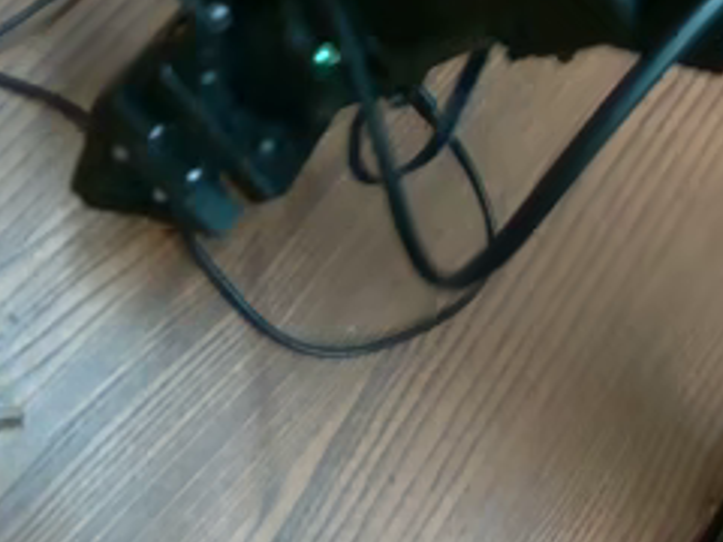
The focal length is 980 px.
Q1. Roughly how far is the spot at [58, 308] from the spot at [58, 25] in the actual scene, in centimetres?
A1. 14.1 cm.

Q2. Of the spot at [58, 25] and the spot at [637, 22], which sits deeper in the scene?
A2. The spot at [58, 25].

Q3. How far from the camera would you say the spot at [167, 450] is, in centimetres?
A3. 45.2 cm.

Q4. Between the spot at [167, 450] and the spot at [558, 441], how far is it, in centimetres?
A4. 21.0 cm.

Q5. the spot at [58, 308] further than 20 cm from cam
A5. Yes.

